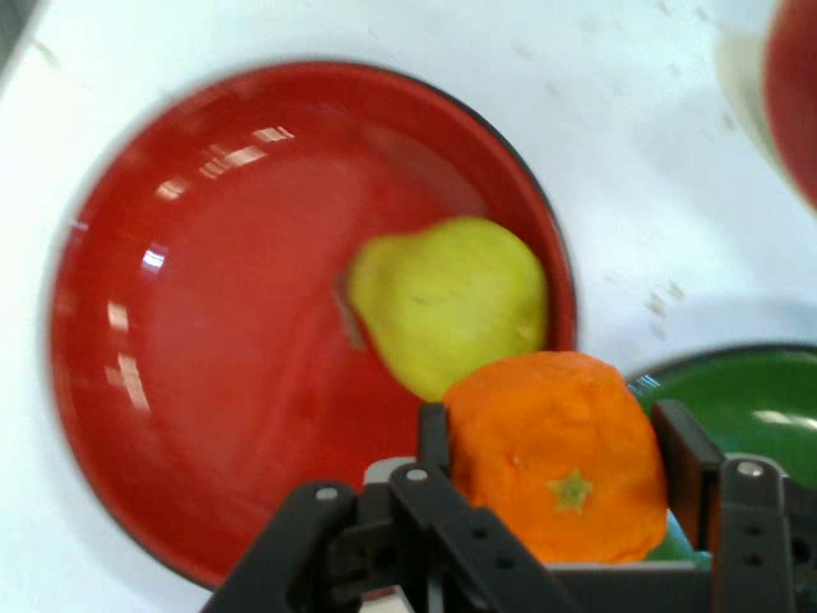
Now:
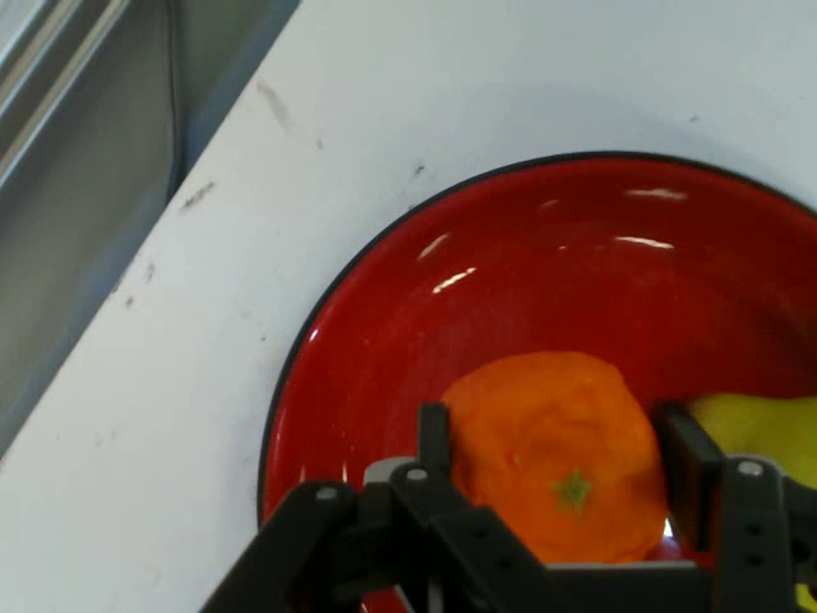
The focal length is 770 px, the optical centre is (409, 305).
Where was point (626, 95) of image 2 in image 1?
[324, 19]
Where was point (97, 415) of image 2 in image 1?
out of view
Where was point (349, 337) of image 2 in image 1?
[108, 237]
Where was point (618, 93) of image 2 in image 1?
[318, 18]
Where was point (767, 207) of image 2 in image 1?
[414, 91]
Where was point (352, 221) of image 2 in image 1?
[112, 145]
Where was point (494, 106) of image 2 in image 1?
[222, 39]
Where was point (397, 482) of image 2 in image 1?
on the gripper
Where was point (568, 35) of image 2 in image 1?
out of view
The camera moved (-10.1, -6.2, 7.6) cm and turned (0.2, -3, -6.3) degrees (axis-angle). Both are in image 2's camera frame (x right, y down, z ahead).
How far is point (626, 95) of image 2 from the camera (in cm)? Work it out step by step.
Match in image 1: (324, 19)
Lens distortion: small
With the camera's turn undone = (324, 19) rotated by (-0.2, 3, 6.3) degrees = (396, 18)
Parallax in x = 396 − 626 = -230 px
Pixels from centre = 396 − 409 = -13 px
Depth = (focal length × move right − pixels from centre × move ahead) / parallax = (770 × (-10.1) − (-13) × 7.6) / (-230) = (-7777 − (-98.8)) / (-230) = -7678.2 / (-230) = 33.4 cm
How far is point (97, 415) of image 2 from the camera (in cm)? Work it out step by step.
Match in image 1: out of view, so can't triangulate
Depth by eye ≈ 35.4 cm
